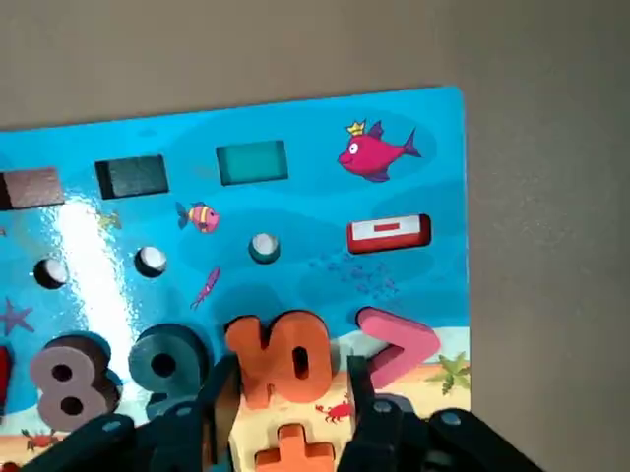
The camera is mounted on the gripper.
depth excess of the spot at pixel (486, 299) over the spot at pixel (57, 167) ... 2.5 centimetres
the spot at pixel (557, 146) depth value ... 15.4 centimetres
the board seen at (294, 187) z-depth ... 14.9 centimetres
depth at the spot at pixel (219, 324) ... 15.8 centimetres
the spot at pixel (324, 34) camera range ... 14.0 centimetres
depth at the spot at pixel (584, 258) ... 16.5 centimetres
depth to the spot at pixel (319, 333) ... 15.3 centimetres
